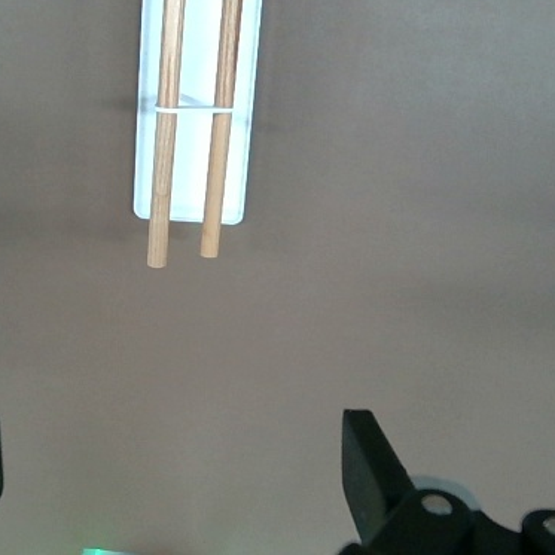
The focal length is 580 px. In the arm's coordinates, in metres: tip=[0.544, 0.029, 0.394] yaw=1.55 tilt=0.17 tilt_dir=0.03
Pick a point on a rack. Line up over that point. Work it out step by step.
Rack: at (200, 87)
Going straight down, the gripper lands at: (195, 171)
Gap right in the picture: about 0.006 m
Gap up in the picture: about 0.073 m
Picture right, in the arm's axes = (cos(yaw), sin(yaw)) = (cos(1.55), sin(1.55)) = (0.021, 1.000)
Picture up, in the arm's axes = (-sin(yaw), cos(yaw)) = (-1.000, 0.021)
Move = gap right * picture right + gap up * picture up = 0.006 * (0.021, 1.000) + 0.073 * (-1.000, 0.021) = (-0.073, 0.008) m
Goal = tip + move = (0.544, 0.029) + (-0.073, 0.008) = (0.471, 0.037) m
Length of the move = sqrt((-0.073)^2 + 0.008^2) = 0.073 m
Lined up before moving (within 0.02 m)? 0.073 >= 0.02, so no
